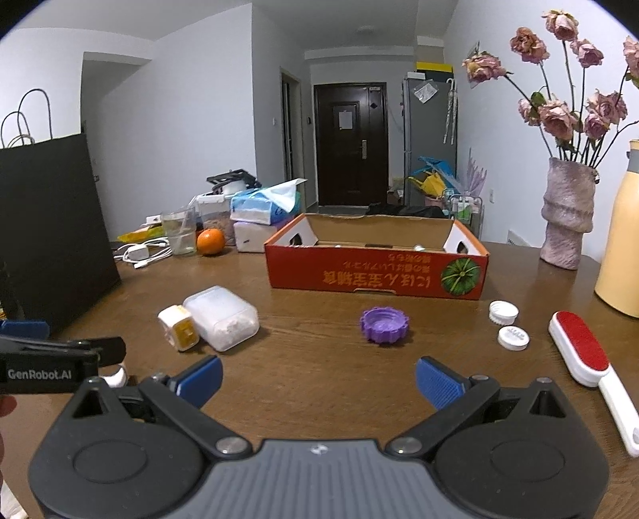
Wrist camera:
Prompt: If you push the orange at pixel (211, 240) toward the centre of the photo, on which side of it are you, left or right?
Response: left

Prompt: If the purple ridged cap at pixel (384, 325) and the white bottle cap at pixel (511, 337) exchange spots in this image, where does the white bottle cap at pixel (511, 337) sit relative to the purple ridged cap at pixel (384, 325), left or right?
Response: left

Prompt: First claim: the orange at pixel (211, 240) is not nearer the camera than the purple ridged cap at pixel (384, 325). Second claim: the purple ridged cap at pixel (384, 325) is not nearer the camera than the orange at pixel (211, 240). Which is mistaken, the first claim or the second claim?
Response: the second claim

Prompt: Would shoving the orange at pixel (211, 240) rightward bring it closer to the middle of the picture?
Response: yes

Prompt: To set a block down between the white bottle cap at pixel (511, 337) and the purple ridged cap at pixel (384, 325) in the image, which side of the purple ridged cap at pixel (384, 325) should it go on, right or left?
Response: right

